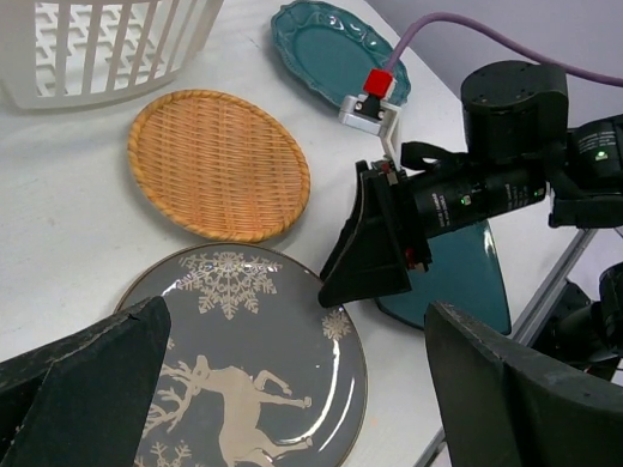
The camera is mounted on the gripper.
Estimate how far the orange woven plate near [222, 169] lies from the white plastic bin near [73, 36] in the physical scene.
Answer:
16.6 centimetres
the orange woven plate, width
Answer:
17.5 centimetres
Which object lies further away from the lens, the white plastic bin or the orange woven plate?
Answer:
the orange woven plate
